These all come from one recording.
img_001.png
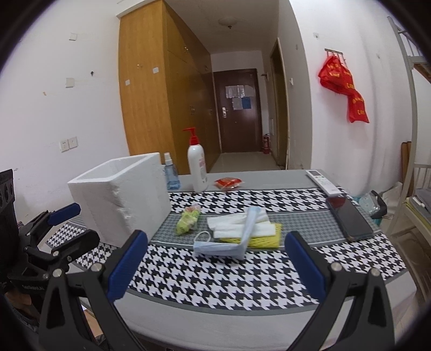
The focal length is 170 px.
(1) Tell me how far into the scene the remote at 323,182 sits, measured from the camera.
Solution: 43.9 cm
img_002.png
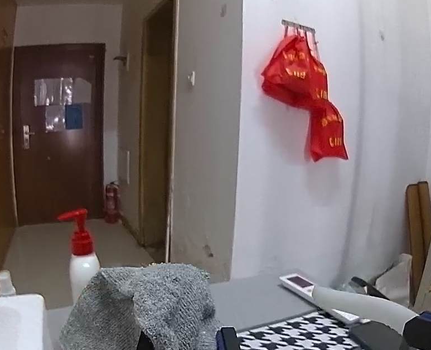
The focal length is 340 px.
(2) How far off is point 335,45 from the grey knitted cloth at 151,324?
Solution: 186.5 cm
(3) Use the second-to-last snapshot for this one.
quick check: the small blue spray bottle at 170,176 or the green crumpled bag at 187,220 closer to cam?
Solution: The green crumpled bag
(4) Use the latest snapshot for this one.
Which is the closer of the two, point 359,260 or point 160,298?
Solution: Point 160,298
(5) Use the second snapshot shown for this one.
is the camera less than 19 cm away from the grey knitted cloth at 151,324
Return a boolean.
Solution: True
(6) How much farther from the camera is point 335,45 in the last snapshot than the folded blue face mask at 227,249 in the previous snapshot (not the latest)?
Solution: 142.0 cm
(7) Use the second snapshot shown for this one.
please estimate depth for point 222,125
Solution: 162.1 cm
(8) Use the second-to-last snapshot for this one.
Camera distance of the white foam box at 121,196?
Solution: 24.8 cm
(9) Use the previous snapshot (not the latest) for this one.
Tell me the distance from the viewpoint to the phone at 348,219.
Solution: 27.6 cm
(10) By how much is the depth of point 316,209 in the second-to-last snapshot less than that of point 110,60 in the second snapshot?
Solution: 332.9 cm
